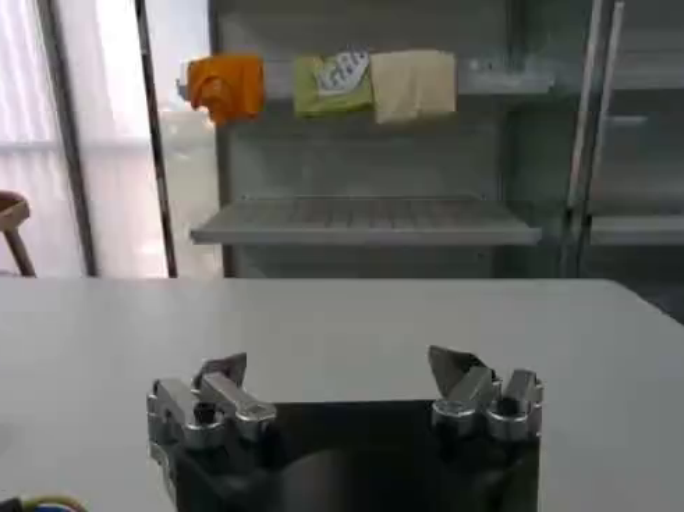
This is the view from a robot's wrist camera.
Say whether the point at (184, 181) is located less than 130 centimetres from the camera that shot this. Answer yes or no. No.
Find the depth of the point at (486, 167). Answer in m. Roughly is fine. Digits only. 1.48
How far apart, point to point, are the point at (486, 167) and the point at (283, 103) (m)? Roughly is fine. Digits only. 0.70
